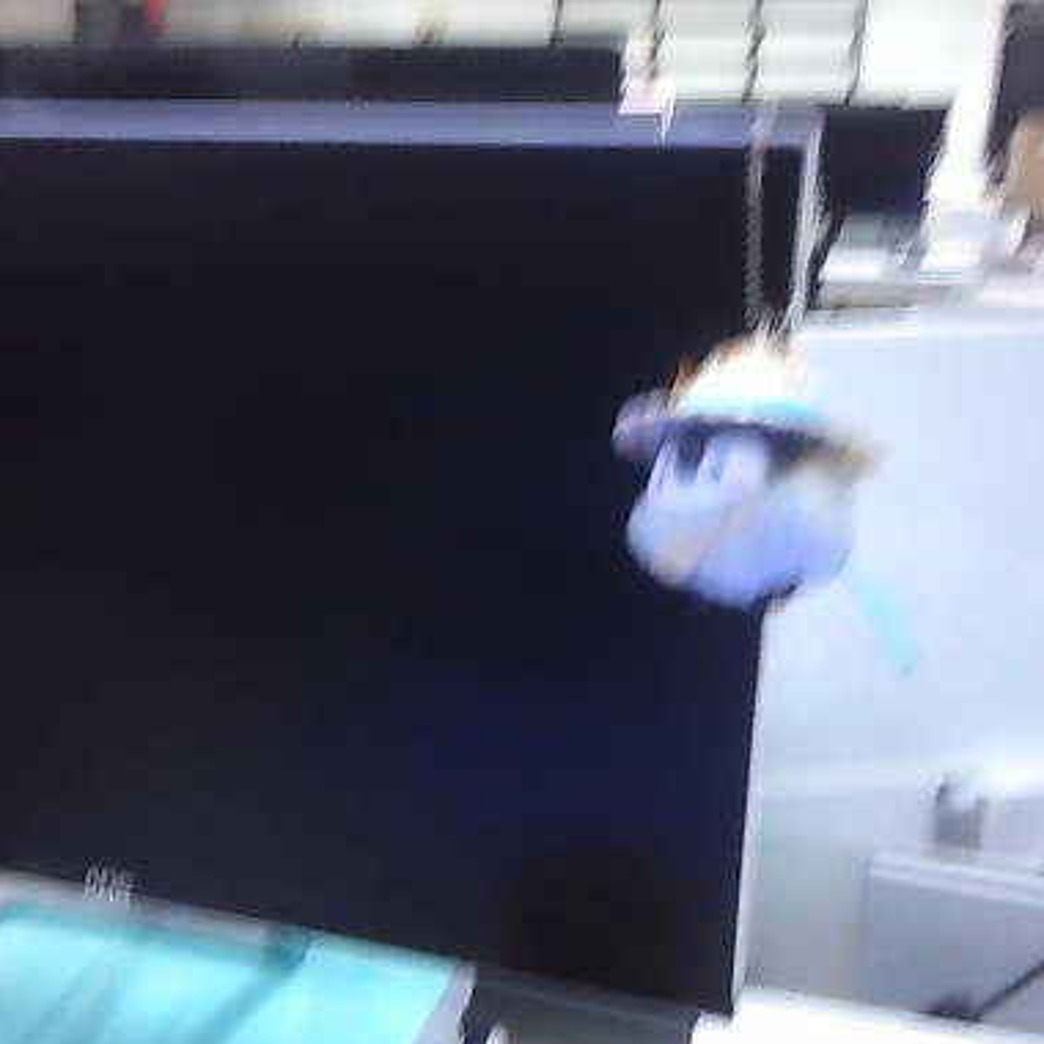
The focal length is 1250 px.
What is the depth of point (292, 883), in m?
0.50
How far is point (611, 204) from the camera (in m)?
0.37
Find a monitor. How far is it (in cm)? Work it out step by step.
Location: (177, 504)
Opposite edges: (185, 902), (189, 108)
Apparent size = √((189 − 185)² + (902 − 108)²) = 794 px
Physical size ≈ 30.9 cm
Depth = focal length × physical size / apparent size = 1250 × 30.9 / 794 = 48.6 cm
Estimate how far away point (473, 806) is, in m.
0.46
